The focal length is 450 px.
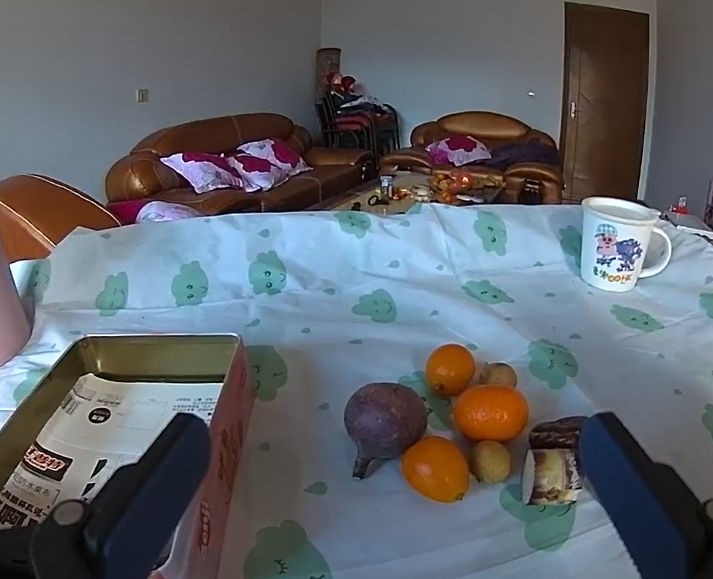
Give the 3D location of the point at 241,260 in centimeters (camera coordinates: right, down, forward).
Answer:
(-13.4, -3.3, 51.3)

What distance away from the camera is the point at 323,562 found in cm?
19.7

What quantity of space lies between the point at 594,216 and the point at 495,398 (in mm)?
316

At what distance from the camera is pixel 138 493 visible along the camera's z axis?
7.4cm

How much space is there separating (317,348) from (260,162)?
9.213 ft

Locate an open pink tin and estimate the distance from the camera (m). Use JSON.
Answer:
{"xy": [129, 448], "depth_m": 0.268}

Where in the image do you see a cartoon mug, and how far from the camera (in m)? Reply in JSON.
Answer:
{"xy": [619, 243], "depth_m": 0.448}

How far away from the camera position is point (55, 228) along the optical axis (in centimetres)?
109.0

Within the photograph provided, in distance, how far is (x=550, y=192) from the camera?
3.284 metres

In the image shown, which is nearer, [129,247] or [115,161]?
[129,247]

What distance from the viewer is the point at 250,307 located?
462 millimetres

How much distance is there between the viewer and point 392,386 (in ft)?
0.856

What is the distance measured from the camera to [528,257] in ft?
1.802

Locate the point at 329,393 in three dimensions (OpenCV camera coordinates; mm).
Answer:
(-21, 78, 330)

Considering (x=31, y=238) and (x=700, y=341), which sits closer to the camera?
(x=700, y=341)

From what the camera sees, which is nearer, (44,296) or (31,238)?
(44,296)

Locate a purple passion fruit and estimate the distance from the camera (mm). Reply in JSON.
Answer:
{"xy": [385, 422], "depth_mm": 243}

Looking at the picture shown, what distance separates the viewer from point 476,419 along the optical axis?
0.833 ft

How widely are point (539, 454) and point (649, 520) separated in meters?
0.170

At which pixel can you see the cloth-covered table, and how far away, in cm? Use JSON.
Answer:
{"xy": [407, 301], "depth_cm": 46.3}

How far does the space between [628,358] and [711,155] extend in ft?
11.217
